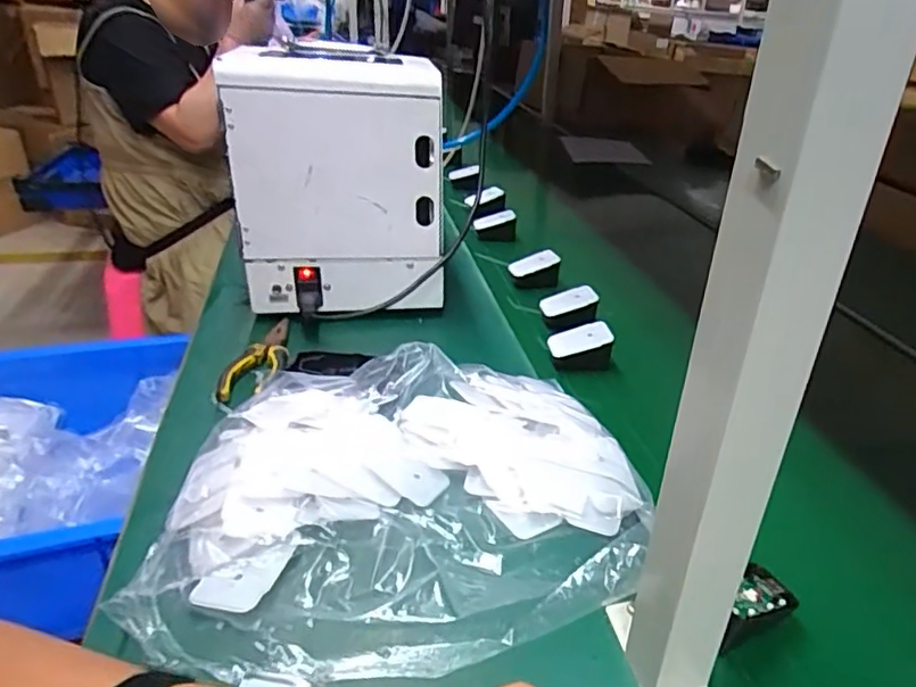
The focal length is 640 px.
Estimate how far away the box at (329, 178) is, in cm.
72.1
